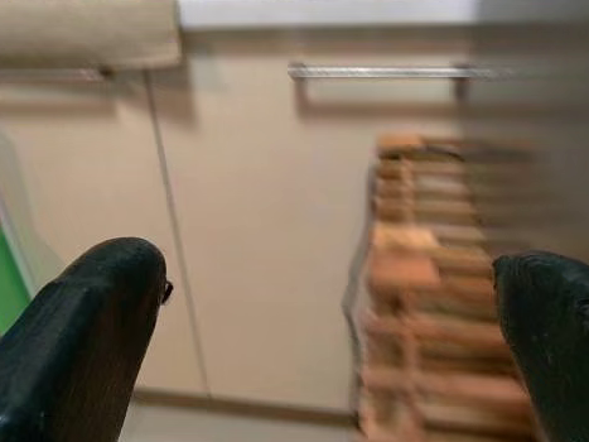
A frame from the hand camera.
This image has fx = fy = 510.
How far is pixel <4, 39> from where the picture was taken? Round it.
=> 24 inches
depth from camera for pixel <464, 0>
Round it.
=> 21 inches
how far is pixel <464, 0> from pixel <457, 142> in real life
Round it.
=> 6 inches
